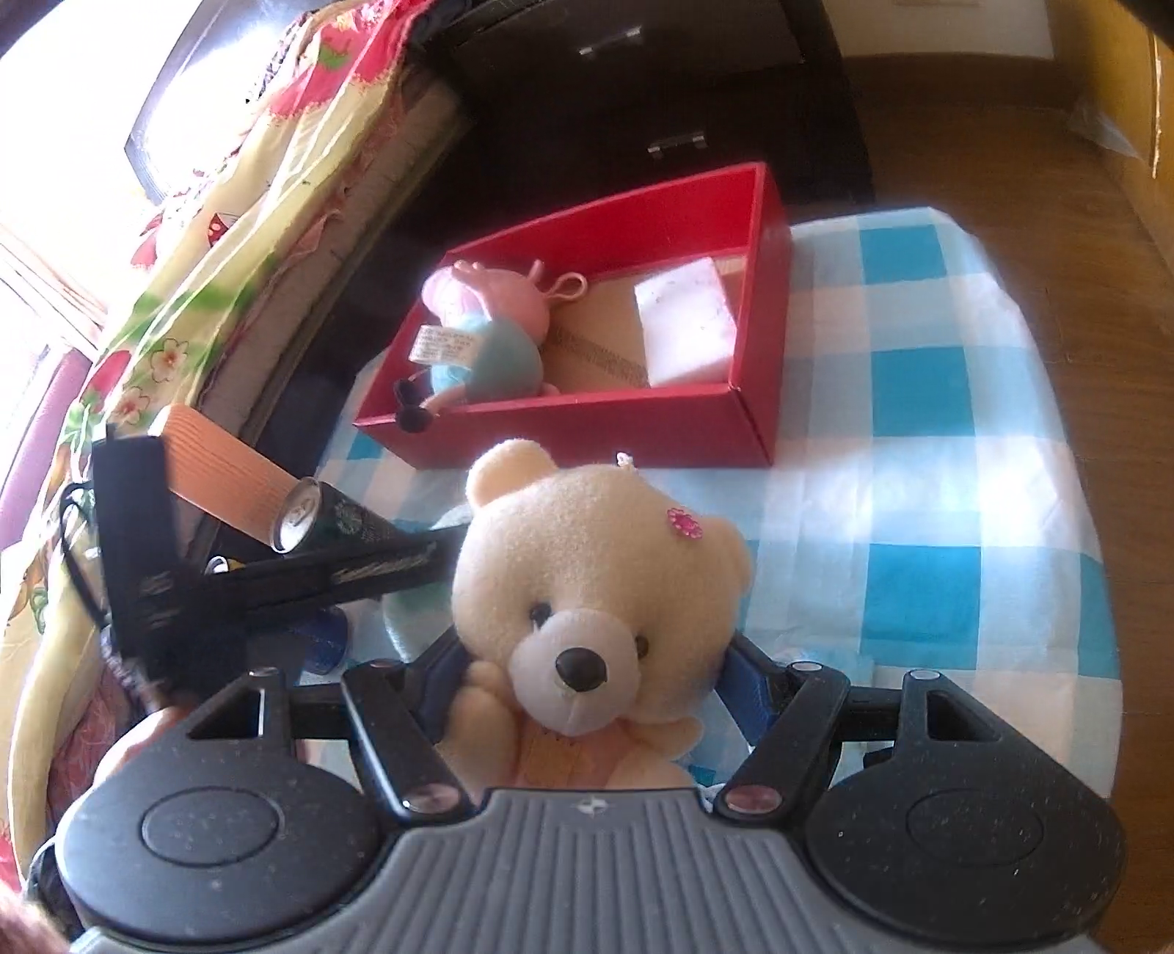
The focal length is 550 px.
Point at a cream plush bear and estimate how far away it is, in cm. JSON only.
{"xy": [596, 597], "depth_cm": 11.1}
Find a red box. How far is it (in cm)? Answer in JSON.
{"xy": [727, 210], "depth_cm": 32.0}
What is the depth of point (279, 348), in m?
0.504
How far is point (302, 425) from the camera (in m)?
0.534
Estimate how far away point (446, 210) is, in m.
0.671
